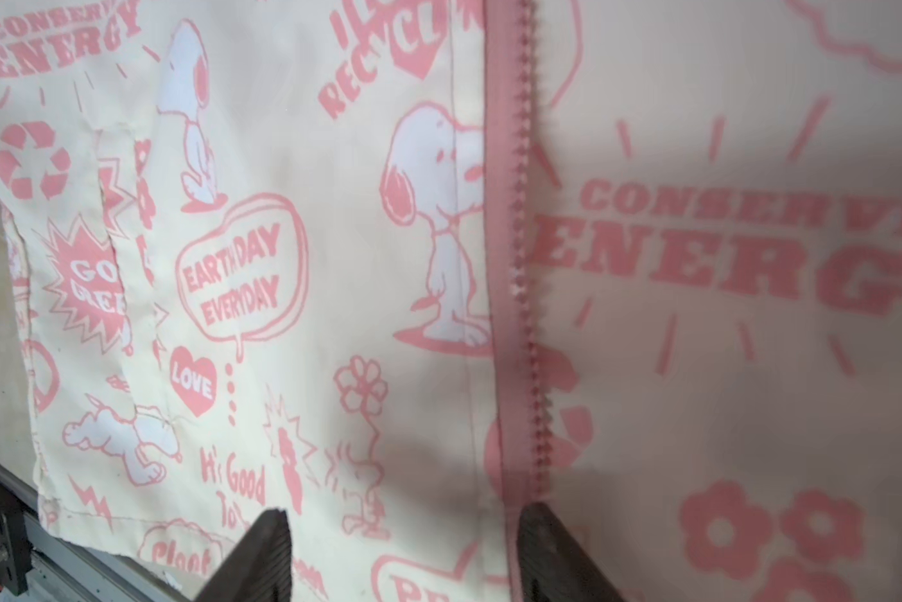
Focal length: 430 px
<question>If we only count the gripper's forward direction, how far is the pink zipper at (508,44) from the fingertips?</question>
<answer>3.9 centimetres</answer>
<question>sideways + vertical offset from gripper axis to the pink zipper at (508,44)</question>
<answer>Right by 2.2 centimetres, up by 9.2 centimetres</answer>
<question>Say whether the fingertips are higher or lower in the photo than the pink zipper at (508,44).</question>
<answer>Lower</answer>
